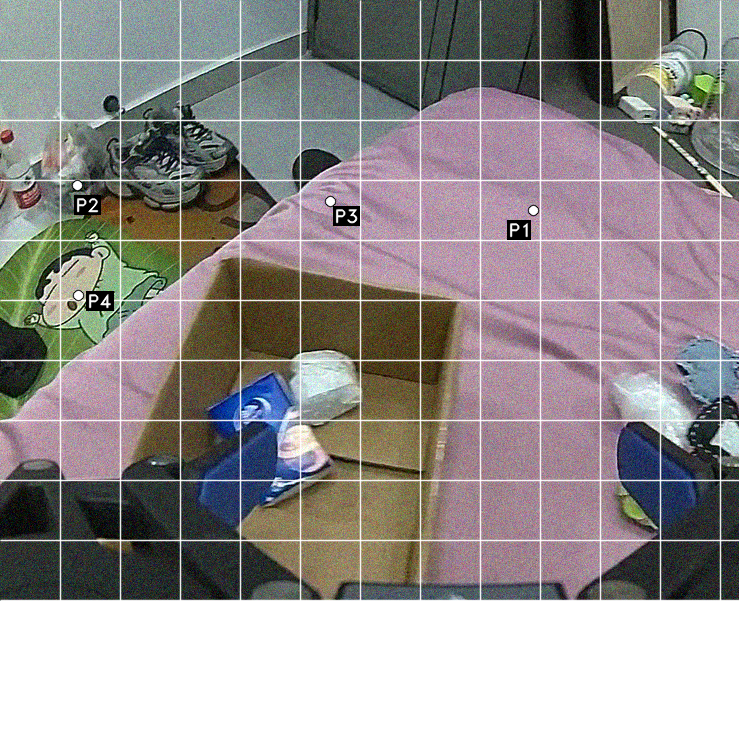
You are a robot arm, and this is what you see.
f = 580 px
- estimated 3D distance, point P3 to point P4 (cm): 73.0
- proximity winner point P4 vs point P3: point P3
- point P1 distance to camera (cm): 51.0
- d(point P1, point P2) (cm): 99.0
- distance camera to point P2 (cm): 109.9
